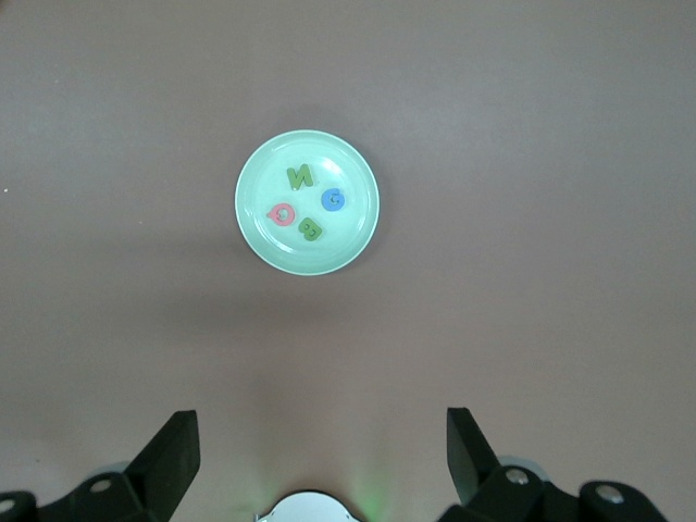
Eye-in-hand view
Prompt: Estimate the real-world distance between the point at [440, 84] and the mint plate at pixel [351, 234].
Response: about 0.236 m

Prompt: depth from camera for the mint plate at pixel [351, 234]
Response: about 0.600 m

Prompt: Going by depth from the camera, is the point at [238, 445] the nearer one relative to the point at [440, 84]?
Response: no

Prompt: What is the depth value of the point at [318, 134]?
Response: about 0.561 m

